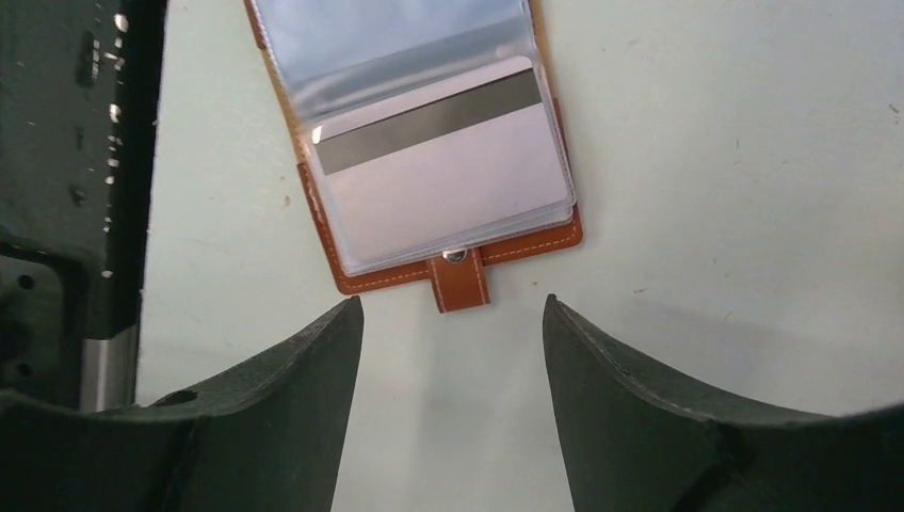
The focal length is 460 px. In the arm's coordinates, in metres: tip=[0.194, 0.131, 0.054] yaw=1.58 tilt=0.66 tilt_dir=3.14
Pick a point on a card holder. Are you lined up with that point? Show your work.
Card holder: pixel (450, 266)
Spot straight below the gripper: (450, 278)
Gap right in the picture ≈ 0.000 m
Gap up in the picture ≈ 0.005 m
Picture right, in the arm's axes = (cos(yaw), sin(yaw)) = (cos(1.58), sin(1.58)) = (-0.009, 1.000)
Picture up, in the arm's axes = (-sin(yaw), cos(yaw)) = (-1.000, -0.009)
Move = gap right × picture right + gap up × picture up = 0.000 × (-0.009, 1.000) + 0.005 × (-1.000, -0.009) = (-0.005, 0.000) m
Target = tip + move = (0.194, 0.131) + (-0.005, 0.000) = (0.189, 0.131) m
Distance to move = √((-0.005)² + 0.000²) = 0.005 m
Lined up (within 0.02 m)? 0.005 < 0.02, so yes
